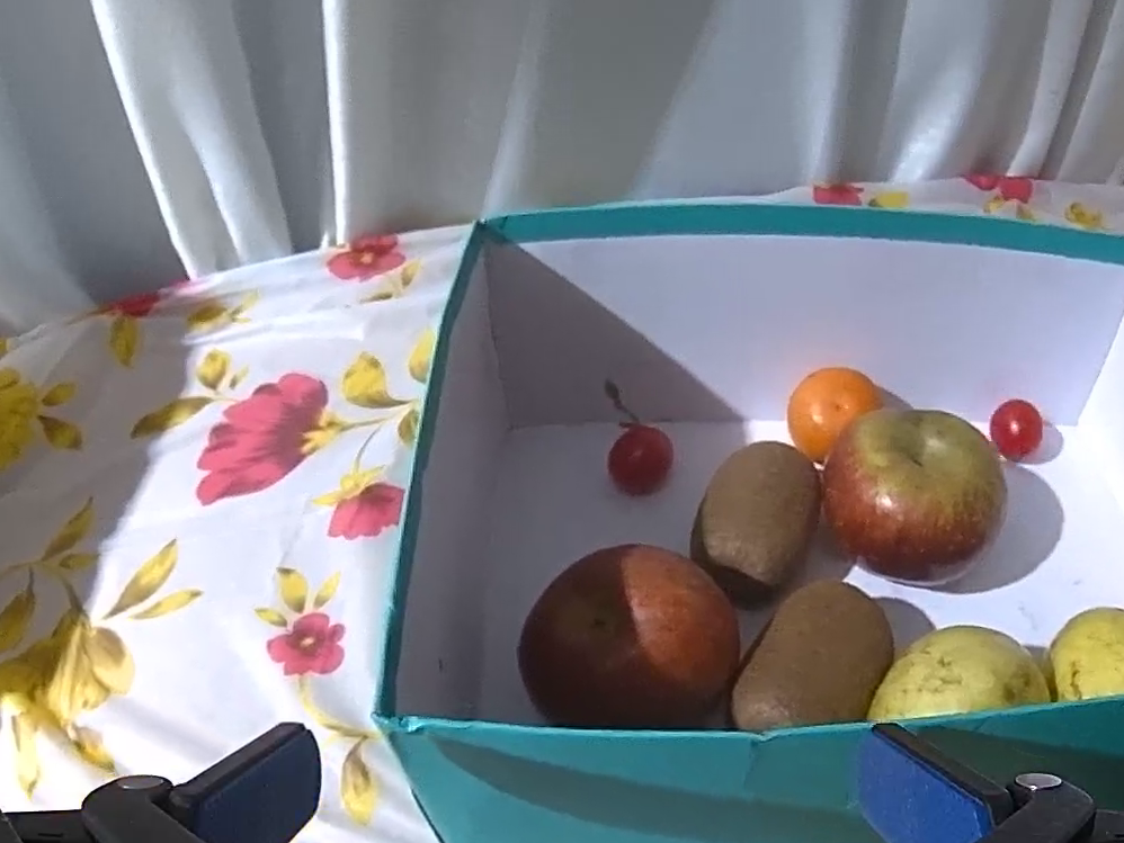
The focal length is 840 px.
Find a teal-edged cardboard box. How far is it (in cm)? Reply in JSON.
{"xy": [705, 310], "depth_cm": 33.1}
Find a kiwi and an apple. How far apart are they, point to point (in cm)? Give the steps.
Kiwi: pixel (761, 502), depth: about 29.8 cm
Apple: pixel (911, 482), depth: about 27.3 cm
Offset in the image plane: about 4.9 cm
Depth offset = 29.8 - 27.3 = 2.5 cm
Total distance = sqrt(offset in the image plane^2 + depth offset^2) = sqrt(4.9^2 + 2.5^2) = 5.5 cm
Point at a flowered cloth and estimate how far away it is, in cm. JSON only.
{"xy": [42, 563], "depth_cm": 34.4}
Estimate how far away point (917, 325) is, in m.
0.331
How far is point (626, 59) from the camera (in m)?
0.431
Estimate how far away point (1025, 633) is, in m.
0.295
